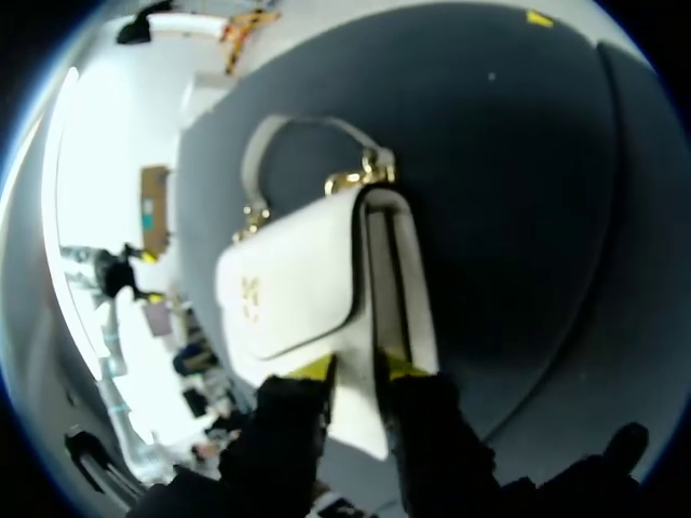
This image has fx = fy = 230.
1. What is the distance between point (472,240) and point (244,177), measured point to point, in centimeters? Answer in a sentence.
distance from point (472,240) to point (244,177) is roughly 24.1 cm
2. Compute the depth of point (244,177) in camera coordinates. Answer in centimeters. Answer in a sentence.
The distance between the lens and point (244,177) is 22.8 cm.
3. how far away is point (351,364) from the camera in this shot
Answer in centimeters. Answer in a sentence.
In camera coordinates, point (351,364) has a depth of 10.8 cm.
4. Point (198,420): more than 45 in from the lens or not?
Yes
